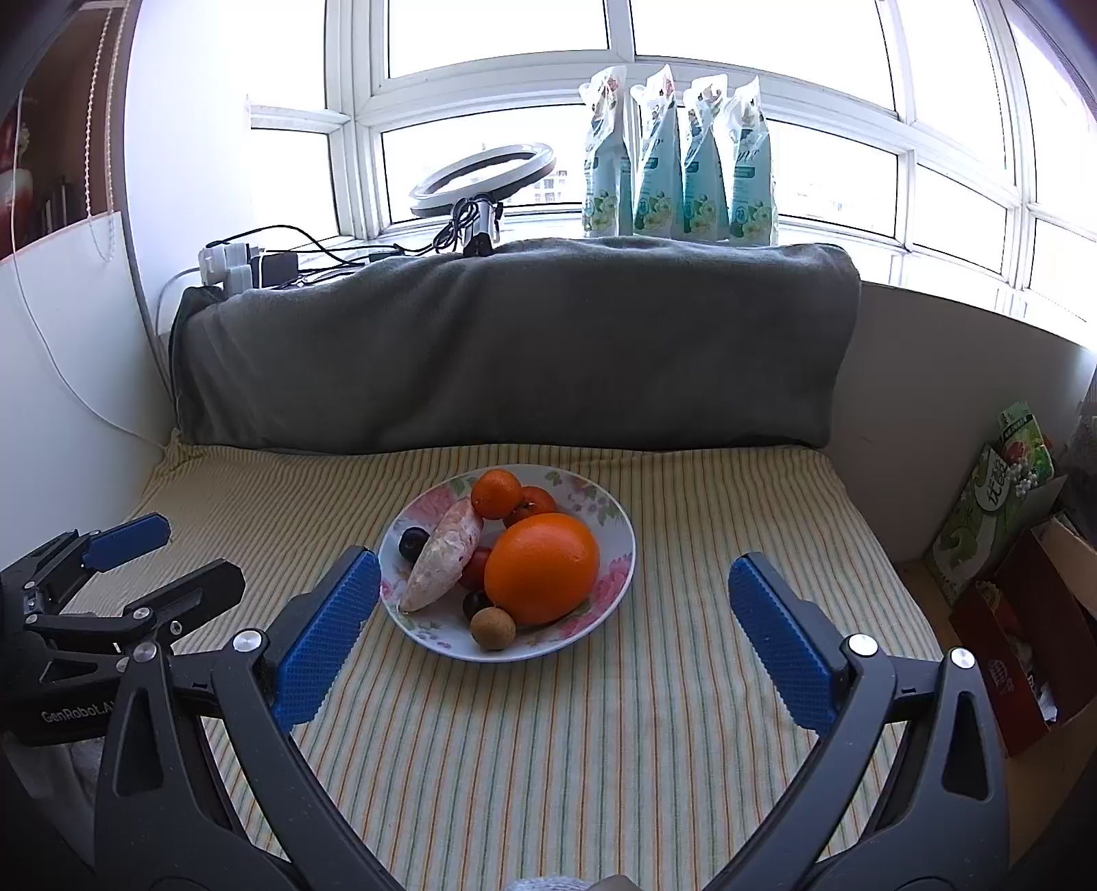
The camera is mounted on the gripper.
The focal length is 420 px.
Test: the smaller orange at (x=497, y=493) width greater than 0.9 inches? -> Yep.
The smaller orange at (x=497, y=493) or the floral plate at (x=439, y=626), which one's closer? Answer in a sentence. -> Looking at the floral plate at (x=439, y=626) and the smaller orange at (x=497, y=493), the camera sits closer to the floral plate.
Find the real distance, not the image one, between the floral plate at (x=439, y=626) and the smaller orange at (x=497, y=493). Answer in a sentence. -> A straight line from the floral plate at (x=439, y=626) to the smaller orange at (x=497, y=493) would be 3.8 inches long.
